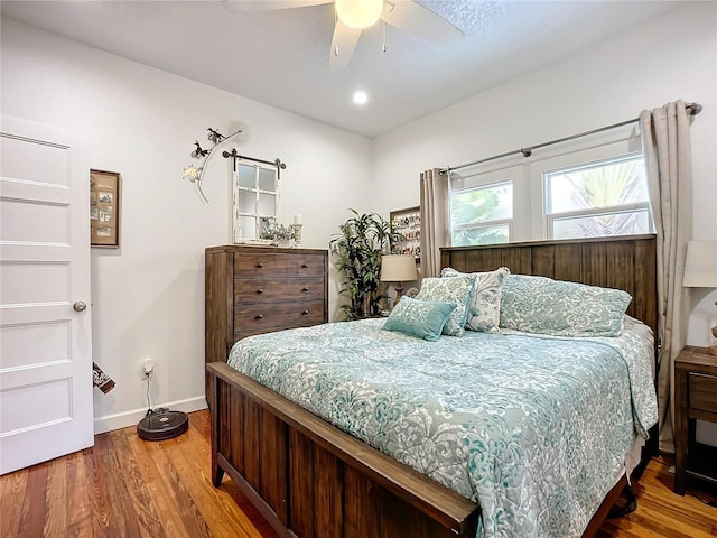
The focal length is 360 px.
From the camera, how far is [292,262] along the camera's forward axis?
3.19 meters

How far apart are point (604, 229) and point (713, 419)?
142cm

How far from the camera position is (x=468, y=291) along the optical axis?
7.64ft

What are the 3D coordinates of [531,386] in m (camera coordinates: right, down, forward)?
(0.57, 0.39, 1.19)

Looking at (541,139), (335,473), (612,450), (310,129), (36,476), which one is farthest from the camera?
(310,129)

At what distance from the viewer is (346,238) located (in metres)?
4.17

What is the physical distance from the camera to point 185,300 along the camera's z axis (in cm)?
313

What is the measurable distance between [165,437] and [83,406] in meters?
0.57

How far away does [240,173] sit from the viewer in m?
3.42

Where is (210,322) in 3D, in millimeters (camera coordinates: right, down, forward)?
(-1285, 461, 3115)

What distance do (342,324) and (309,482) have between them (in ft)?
4.10

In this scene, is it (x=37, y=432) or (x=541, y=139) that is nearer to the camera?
(x=37, y=432)

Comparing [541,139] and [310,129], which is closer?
[541,139]

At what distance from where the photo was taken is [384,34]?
2.45 m

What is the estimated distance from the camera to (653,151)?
2371 millimetres

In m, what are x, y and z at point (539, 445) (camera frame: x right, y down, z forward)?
(0.51, 0.49, 1.01)

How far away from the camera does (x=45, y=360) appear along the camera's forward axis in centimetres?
229

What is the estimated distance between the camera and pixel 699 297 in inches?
89.4

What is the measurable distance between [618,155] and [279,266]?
2742 mm

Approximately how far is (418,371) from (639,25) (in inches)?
115

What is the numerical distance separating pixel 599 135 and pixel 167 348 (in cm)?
382

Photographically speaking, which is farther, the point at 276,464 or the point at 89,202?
the point at 89,202

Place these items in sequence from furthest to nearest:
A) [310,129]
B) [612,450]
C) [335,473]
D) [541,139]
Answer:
[310,129] → [541,139] → [612,450] → [335,473]
